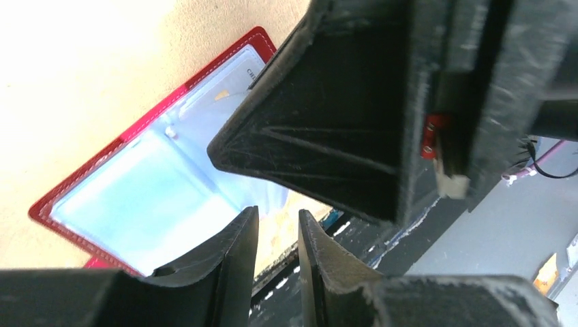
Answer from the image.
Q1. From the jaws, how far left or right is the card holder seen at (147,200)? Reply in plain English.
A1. Relative to the jaws, the side-to-side position of the card holder seen at (147,200) is 7.7 centimeters to the left.

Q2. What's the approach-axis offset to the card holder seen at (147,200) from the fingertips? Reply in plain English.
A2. The forward offset of the card holder seen at (147,200) from the gripper's fingertips along the gripper's axis is 1.8 centimeters.

